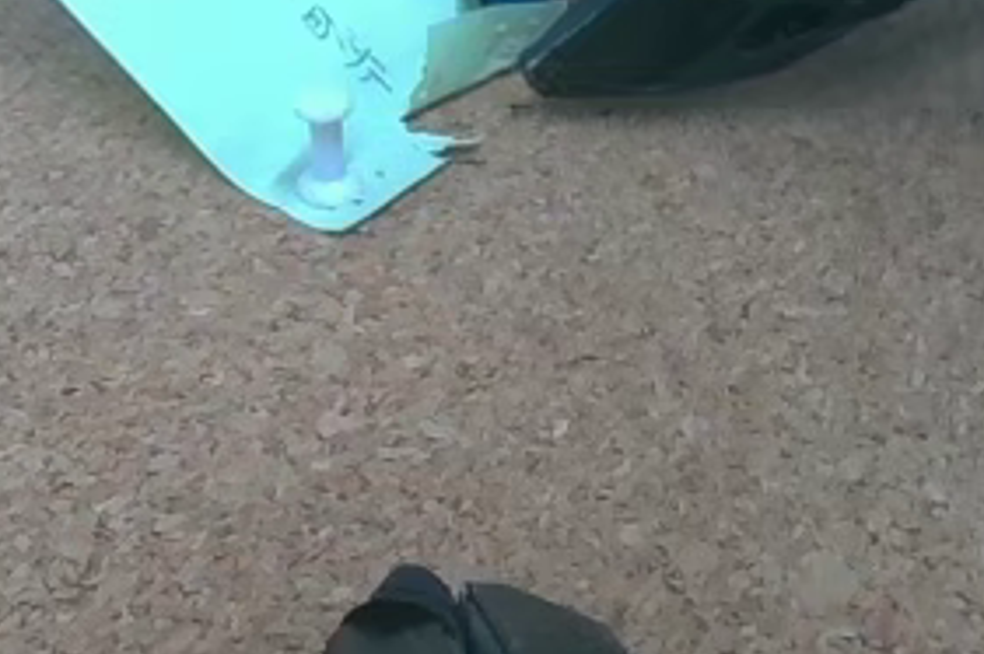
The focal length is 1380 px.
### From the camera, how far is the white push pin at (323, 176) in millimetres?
159 millimeters

